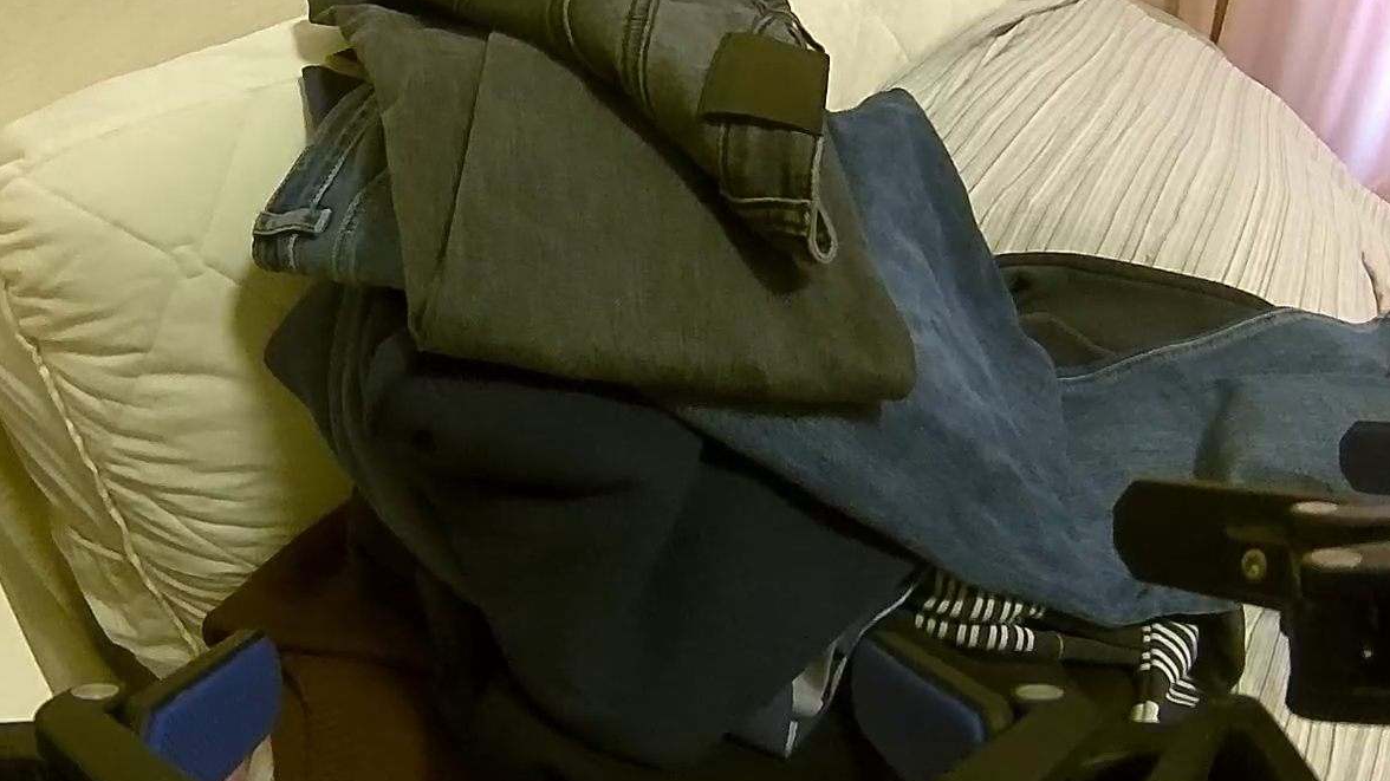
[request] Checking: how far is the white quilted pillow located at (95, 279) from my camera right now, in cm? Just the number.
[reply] 40.8
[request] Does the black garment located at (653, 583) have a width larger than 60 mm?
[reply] Yes
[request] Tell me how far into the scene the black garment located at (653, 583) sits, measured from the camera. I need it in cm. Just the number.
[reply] 32.8
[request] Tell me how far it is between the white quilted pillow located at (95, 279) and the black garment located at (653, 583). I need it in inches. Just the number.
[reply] 12.8
